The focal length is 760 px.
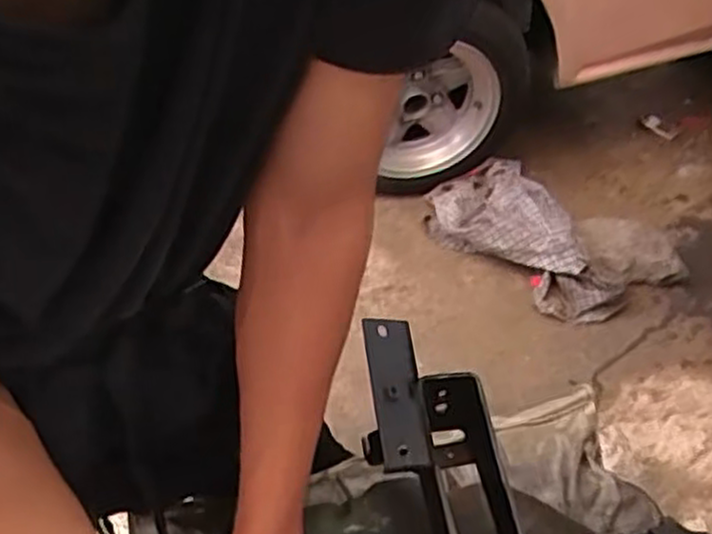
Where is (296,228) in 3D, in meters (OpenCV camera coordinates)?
(-0.033, -0.021, 0.414)

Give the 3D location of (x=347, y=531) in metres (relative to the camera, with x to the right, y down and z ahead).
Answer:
(-0.007, 0.211, 0.605)

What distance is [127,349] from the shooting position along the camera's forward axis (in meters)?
0.461

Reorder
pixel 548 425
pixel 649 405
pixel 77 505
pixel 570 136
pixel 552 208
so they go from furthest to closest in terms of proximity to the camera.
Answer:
1. pixel 570 136
2. pixel 552 208
3. pixel 649 405
4. pixel 548 425
5. pixel 77 505

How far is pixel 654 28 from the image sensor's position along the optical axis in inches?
63.80

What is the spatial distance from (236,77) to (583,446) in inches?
23.42

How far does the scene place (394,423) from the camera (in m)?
0.523

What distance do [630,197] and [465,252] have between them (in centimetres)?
50.1

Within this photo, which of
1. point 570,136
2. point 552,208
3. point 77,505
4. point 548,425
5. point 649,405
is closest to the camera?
point 77,505

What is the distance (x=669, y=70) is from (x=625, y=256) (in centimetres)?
79.6

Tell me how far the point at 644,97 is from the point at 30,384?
6.690 feet

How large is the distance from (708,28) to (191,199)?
163.2cm

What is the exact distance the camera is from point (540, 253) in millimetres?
1582

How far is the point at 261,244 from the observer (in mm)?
432

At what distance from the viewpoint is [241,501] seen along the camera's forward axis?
0.484 metres

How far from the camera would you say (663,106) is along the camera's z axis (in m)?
2.114

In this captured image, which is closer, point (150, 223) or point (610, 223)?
point (150, 223)

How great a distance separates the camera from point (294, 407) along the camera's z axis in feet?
1.502

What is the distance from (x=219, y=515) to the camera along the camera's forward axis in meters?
0.743

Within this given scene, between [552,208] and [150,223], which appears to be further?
[552,208]

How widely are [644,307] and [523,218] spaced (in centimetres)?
31.5

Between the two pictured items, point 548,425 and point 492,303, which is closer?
point 548,425

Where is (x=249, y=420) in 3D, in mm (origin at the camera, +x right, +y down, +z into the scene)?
(-67, 96, 473)
